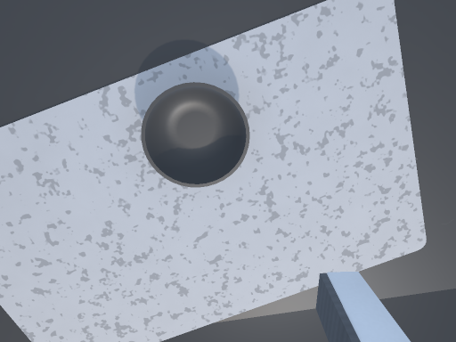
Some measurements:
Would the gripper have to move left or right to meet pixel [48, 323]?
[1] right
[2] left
2

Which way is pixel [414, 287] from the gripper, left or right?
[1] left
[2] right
2

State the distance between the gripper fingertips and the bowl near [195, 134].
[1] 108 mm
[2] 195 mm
2

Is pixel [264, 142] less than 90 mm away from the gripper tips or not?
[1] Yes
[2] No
2

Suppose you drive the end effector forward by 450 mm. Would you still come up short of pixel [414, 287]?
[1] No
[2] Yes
1

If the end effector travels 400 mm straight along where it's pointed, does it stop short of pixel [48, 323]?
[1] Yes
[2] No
2

